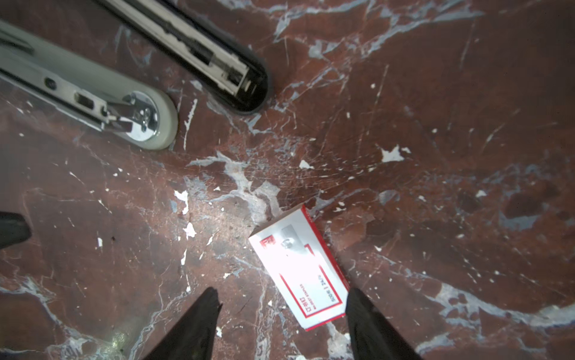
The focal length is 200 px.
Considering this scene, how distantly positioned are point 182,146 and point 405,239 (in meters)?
0.154

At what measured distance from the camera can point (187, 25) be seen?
0.315 ft

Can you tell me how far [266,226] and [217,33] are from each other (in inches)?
4.43

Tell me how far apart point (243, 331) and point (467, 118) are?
195mm

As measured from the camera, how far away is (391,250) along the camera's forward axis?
127 mm

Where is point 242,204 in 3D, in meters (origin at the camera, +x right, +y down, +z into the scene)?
(-0.026, 0.015, 0.138)

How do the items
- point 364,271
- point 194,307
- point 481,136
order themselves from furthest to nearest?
point 364,271 → point 481,136 → point 194,307

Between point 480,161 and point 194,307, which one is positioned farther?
point 480,161

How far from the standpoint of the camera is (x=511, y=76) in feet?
0.330

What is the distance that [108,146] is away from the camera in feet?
0.482

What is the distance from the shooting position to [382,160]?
0.386ft

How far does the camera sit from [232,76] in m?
0.097

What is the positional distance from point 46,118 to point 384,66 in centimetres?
23.5

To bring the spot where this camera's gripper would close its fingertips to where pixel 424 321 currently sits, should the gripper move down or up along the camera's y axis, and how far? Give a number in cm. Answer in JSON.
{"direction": "down", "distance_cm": 3.5}

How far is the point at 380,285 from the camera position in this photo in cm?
13.3

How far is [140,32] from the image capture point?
10.2 centimetres

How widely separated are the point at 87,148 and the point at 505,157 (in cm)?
26.6

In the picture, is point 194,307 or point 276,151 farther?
point 276,151

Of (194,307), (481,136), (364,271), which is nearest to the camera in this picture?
(194,307)

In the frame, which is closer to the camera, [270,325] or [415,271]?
[415,271]

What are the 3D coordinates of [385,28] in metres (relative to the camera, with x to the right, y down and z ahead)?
(0.055, -0.075, 0.105)

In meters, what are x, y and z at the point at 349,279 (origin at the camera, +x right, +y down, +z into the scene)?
(0.047, 0.062, 0.136)

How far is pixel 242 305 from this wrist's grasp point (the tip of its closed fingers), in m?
0.075

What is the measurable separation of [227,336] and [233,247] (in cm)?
7.4

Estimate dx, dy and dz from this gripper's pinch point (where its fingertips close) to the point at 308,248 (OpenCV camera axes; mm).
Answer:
(19, -12, 31)

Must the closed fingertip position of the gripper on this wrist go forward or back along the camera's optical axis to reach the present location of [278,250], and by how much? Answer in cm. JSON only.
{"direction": "forward", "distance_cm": 3.4}

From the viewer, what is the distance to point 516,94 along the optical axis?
0.102 meters
